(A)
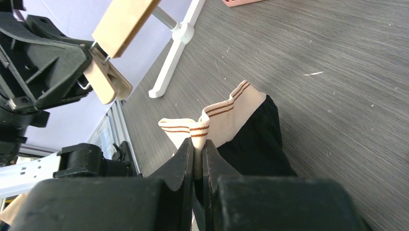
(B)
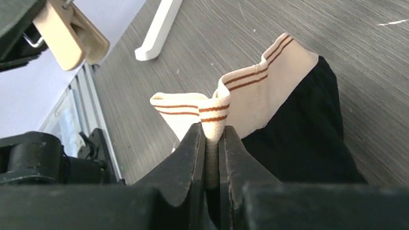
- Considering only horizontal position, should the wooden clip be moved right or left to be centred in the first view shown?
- Right
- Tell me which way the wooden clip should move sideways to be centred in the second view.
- Right
